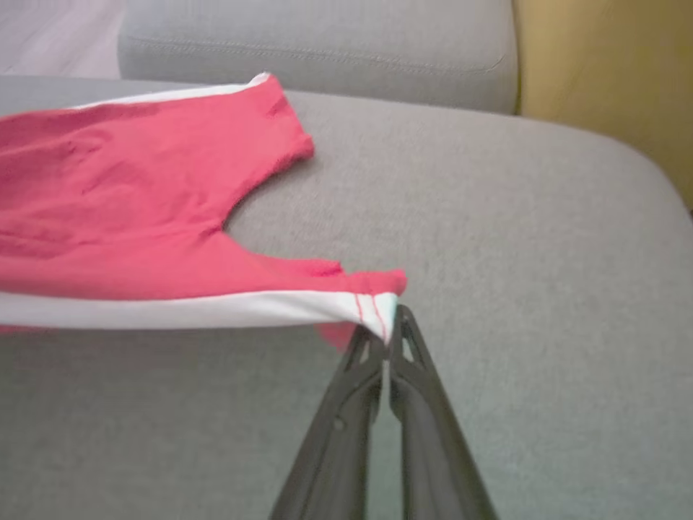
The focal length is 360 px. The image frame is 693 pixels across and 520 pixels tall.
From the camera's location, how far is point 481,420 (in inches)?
8.06

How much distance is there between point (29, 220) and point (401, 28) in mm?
465

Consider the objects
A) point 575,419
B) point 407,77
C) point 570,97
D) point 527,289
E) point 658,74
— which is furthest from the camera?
point 407,77

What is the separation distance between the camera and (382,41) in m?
0.477

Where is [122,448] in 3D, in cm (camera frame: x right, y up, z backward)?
(-12.4, -10.4, -19.9)

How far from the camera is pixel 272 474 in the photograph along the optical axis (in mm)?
191

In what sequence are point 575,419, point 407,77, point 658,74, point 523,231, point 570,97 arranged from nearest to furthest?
point 575,419
point 523,231
point 658,74
point 570,97
point 407,77

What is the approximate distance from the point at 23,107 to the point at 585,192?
539mm

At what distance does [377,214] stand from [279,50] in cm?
31.4

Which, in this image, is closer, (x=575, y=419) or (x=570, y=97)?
(x=575, y=419)

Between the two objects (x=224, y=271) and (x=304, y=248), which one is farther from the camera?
(x=304, y=248)

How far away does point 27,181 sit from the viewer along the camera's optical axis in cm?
27.7

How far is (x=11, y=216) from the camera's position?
10.04 inches

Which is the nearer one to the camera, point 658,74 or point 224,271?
point 224,271

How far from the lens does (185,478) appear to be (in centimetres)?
19.2

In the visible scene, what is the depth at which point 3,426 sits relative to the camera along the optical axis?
20.6 cm

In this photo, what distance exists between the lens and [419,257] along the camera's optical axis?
267 millimetres

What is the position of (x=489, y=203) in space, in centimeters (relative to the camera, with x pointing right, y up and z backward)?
(12.4, 5.0, -30.4)

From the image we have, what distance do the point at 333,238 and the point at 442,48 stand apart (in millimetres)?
364

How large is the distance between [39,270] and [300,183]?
0.183 meters

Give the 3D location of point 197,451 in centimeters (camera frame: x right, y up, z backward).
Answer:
(-8.3, -10.7, -19.8)

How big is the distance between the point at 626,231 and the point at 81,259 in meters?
0.419

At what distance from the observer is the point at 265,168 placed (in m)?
0.304
